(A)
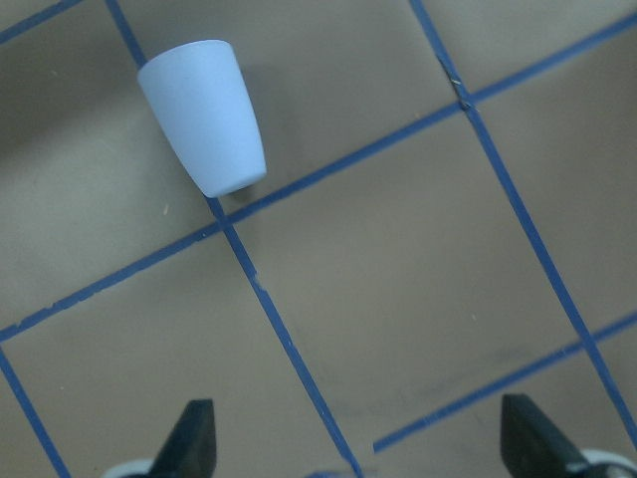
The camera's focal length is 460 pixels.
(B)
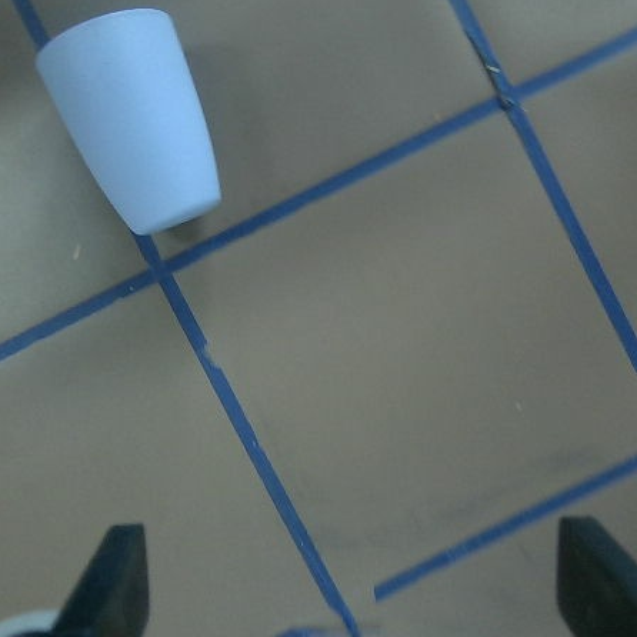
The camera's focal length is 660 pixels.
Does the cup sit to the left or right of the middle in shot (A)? left
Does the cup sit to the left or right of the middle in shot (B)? left
